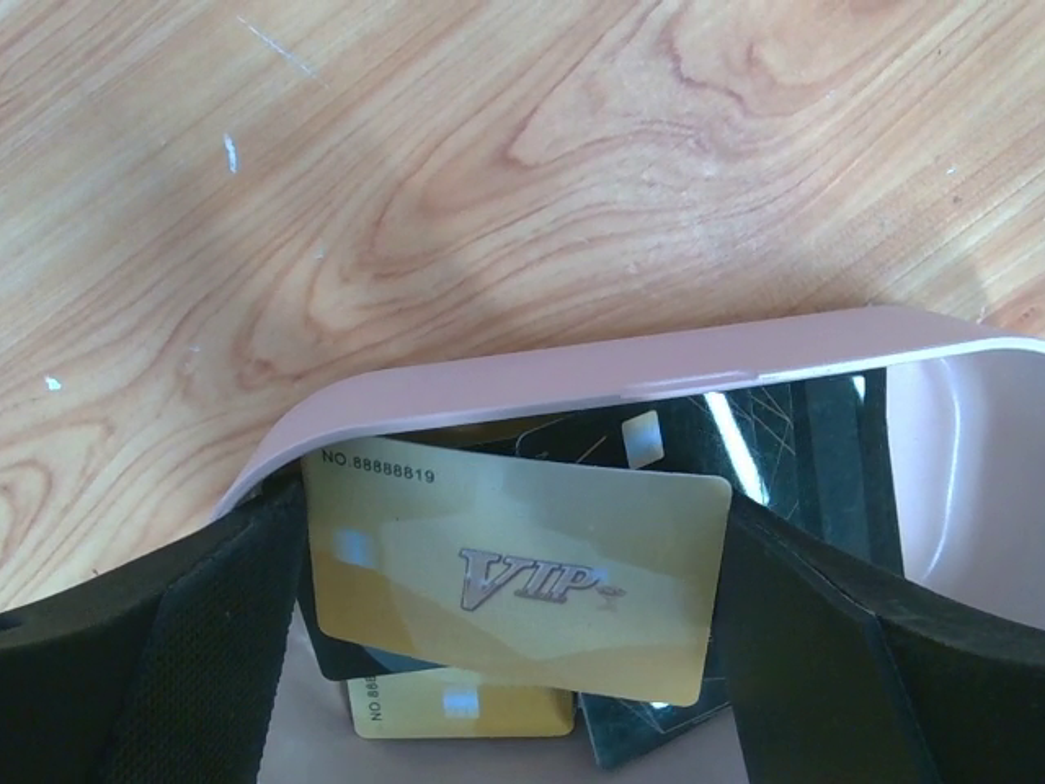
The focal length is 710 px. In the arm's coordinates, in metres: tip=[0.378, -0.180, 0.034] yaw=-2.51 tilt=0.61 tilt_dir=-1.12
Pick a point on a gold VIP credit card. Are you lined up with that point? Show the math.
Gold VIP credit card: at (515, 570)
Spot straight below the gripper: (511, 487)
Gap right in the image ≈ -0.002 m
Gap up in the image ≈ -0.007 m
Image right, in the arm's axes = (cos(yaw), sin(yaw)) = (cos(-2.51), sin(-2.51)) = (-0.807, -0.590)
Image up, in the arm's axes = (-sin(yaw), cos(yaw)) = (0.590, -0.807)
Move = gap right * image right + gap up * image up = -0.002 * (-0.807, -0.590) + (-0.007) * (0.590, -0.807) = (-0.003, 0.007) m
Goal = tip + move = (0.378, -0.180) + (-0.003, 0.007) = (0.375, -0.173) m
Length of the move = sqrt((-0.003)^2 + 0.007^2) = 0.008 m
Lined up (within 0.02 m)? 0.008 < 0.02, so yes
